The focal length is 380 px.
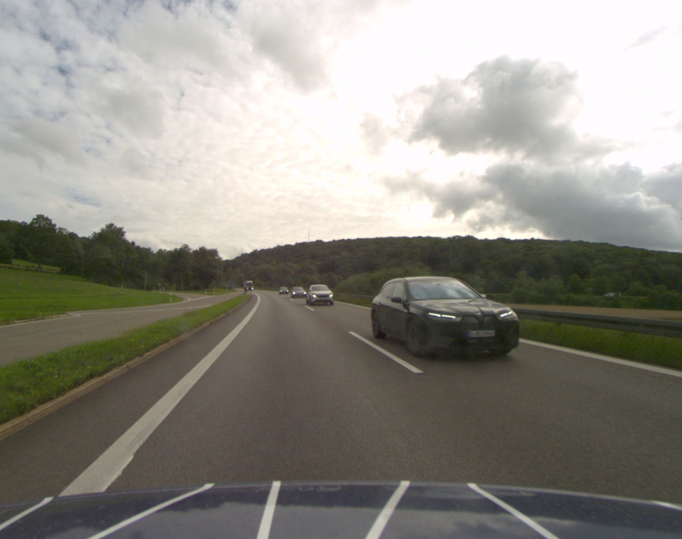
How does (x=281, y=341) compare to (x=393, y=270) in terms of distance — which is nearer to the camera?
(x=281, y=341)

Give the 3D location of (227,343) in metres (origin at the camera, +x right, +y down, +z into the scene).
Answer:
(-3.50, 2.24, 11.10)

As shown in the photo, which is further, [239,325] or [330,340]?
[239,325]

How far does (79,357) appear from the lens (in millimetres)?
6881

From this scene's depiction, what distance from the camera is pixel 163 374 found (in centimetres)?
701

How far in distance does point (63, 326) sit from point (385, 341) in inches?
549

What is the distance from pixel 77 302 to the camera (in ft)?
97.7

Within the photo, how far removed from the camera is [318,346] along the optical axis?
405 inches

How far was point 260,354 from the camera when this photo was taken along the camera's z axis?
9.11 metres

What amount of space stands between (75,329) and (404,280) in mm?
23179

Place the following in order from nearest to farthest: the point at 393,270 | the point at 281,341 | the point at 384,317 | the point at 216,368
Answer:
the point at 216,368 → the point at 384,317 → the point at 281,341 → the point at 393,270

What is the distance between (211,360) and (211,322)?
813 cm

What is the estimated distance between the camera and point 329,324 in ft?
52.3

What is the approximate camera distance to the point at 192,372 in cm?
721

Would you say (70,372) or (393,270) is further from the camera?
(393,270)

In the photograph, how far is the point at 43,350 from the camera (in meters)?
9.11

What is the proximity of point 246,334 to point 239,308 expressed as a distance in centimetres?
1628

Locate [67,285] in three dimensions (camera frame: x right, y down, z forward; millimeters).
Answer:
(-41064, 2271, 50857)

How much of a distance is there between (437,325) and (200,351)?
20.3 feet

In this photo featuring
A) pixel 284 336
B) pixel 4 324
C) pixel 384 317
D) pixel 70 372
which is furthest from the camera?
pixel 4 324

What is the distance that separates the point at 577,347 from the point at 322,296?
80.0ft

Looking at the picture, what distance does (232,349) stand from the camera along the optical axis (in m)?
10.0

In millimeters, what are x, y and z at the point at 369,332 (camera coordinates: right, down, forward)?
(852, 2172, 13286)
